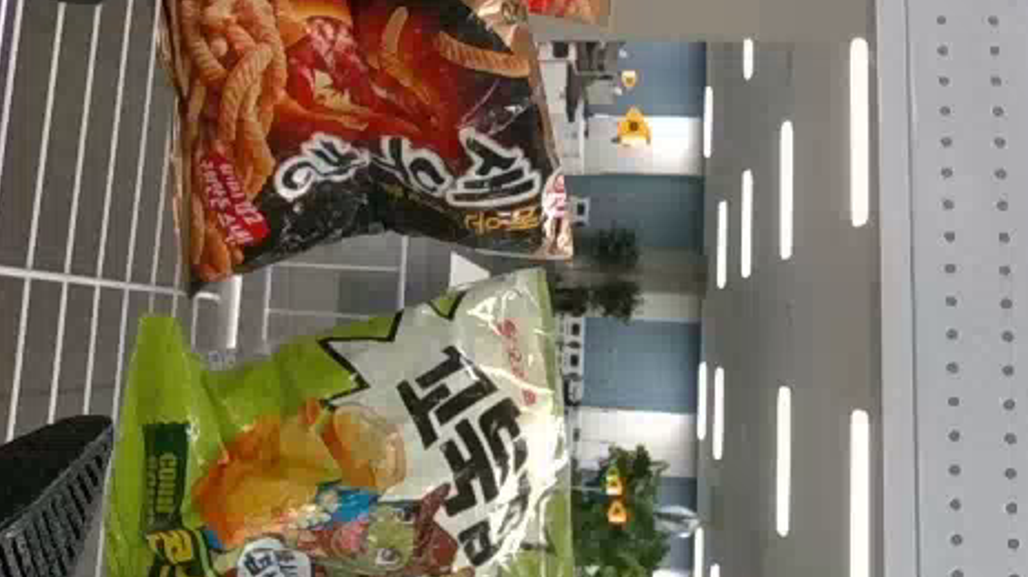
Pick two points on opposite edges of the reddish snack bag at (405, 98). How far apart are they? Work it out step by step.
Actual size ≈ 17.0 cm
Edges: (179, 124), (541, 84)
Size in pixels = √((541 − 179)² + (124 − 84)²) = 364 px
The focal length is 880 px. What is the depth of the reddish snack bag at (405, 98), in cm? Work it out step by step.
Depth = focal length × actual size ÷ size in pixels = 880 × 17.0 ÷ 364 = 41.1 cm
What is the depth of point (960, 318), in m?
0.423
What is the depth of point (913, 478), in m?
0.415
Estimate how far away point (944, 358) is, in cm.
42.2
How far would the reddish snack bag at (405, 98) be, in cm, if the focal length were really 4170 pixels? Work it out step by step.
Depth = focal length × actual size ÷ size in pixels = 4170 × 17.0 ÷ 364 = 194.8 cm
